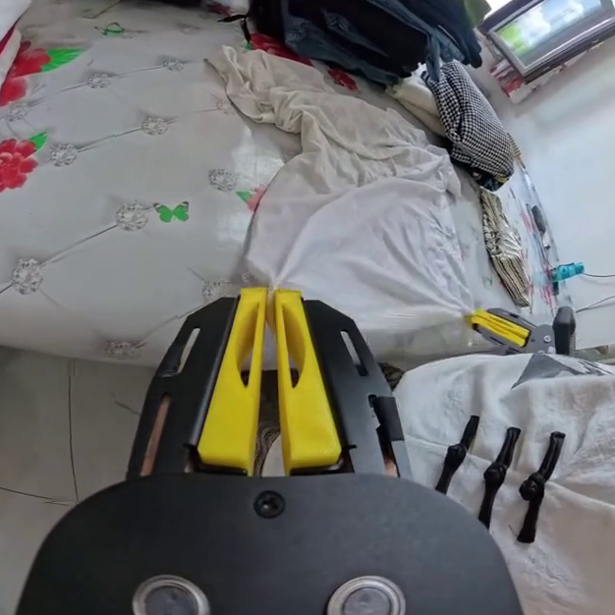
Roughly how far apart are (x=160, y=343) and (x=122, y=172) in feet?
0.64

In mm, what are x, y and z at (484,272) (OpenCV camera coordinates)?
(493, -88, 680)

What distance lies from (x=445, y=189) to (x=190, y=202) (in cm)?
59.2

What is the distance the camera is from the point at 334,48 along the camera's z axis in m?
0.46

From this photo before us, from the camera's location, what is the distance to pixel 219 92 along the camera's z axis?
1.071ft

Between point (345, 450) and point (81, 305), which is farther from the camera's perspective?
point (81, 305)

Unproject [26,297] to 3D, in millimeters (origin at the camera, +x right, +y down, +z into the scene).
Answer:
(-255, -5, 168)

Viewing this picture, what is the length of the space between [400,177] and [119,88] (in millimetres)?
501

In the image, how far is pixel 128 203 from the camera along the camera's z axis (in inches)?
9.31

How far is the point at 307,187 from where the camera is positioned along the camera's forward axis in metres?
0.37

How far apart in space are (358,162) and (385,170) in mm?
75

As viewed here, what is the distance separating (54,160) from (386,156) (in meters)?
0.55

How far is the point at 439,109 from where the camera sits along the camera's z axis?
60.2 cm

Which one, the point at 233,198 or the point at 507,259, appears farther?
the point at 507,259

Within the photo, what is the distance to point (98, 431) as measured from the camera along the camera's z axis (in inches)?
28.85

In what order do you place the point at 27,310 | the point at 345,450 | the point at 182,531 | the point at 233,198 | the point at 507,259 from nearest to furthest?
the point at 182,531 < the point at 345,450 < the point at 27,310 < the point at 233,198 < the point at 507,259

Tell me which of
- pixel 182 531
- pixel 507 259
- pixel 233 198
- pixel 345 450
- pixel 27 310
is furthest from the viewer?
pixel 507 259

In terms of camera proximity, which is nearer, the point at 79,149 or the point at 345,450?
the point at 345,450

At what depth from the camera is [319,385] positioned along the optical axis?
0.265 ft

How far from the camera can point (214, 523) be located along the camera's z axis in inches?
1.70

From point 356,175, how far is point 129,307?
1.294 feet

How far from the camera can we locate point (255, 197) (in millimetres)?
327

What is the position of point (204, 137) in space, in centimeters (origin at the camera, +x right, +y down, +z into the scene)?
(-13.0, -22.3, 30.2)
